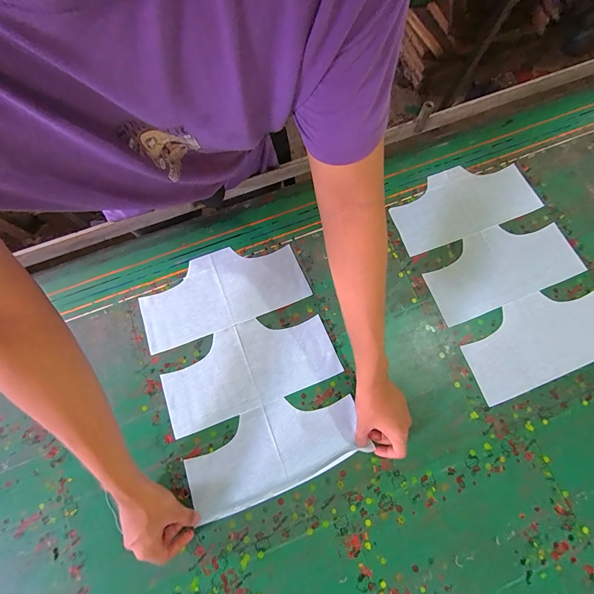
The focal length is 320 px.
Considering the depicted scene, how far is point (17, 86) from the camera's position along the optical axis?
8.16 inches

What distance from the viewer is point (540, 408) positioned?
1.916 feet

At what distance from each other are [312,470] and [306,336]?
227 millimetres

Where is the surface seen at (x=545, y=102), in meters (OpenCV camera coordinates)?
(0.595, -0.465, 0.776)

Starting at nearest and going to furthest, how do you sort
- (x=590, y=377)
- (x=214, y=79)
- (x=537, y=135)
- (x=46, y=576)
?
(x=214, y=79) → (x=46, y=576) → (x=590, y=377) → (x=537, y=135)

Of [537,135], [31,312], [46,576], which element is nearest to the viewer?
[31,312]

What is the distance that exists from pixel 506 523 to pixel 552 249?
20.55 inches

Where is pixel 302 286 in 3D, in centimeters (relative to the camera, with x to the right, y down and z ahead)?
(1.0, -2.1, 62.5)

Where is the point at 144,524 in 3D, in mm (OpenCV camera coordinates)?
(-212, 315, 436)

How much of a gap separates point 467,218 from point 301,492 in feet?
2.040

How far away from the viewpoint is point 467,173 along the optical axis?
713 mm

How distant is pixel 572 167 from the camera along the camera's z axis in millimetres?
742

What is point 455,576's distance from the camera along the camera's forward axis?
51.1cm

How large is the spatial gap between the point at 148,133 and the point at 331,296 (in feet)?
1.315

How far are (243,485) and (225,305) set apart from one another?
314 mm

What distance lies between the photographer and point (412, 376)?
59.2 centimetres

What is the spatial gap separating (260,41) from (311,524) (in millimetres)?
634

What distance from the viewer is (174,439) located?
0.547m

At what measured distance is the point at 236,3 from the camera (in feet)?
0.655

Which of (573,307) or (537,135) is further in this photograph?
(537,135)

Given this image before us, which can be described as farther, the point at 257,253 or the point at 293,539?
the point at 257,253

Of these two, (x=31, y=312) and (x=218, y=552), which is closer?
(x=31, y=312)

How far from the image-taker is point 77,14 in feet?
0.585
